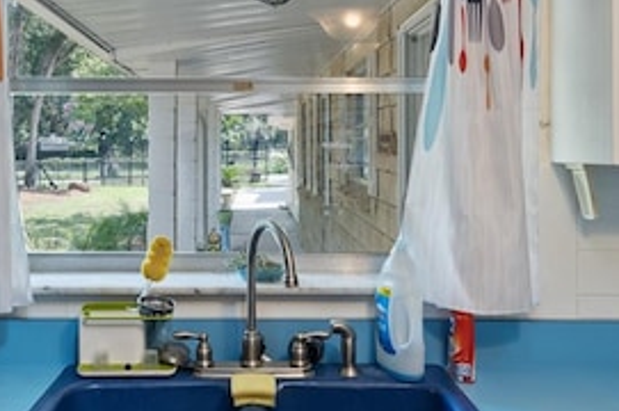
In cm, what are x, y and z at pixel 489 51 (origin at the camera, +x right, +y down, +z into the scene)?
(38, -33, 175)

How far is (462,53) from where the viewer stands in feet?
5.72

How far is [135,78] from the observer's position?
1941 millimetres

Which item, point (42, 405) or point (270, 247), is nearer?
point (42, 405)

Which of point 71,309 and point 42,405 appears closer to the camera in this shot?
point 42,405

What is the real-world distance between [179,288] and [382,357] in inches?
18.7

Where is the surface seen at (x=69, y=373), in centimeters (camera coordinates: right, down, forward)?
(-52, 36, 176)

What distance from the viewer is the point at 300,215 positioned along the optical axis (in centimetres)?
206

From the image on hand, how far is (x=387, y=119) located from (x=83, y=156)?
76cm

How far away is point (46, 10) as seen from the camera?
1.96 metres

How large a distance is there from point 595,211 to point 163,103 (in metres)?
1.04

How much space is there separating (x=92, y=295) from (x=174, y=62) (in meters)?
0.59

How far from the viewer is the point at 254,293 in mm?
1806

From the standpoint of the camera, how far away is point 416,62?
1991mm

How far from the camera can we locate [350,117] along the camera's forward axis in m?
2.04

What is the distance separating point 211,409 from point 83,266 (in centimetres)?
52

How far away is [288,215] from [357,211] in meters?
0.17

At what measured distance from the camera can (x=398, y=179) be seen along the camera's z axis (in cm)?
200

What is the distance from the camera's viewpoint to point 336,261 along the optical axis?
2.01 metres

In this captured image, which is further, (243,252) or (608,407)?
(243,252)

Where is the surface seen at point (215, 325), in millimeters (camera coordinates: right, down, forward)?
(-216, 271, 1870)
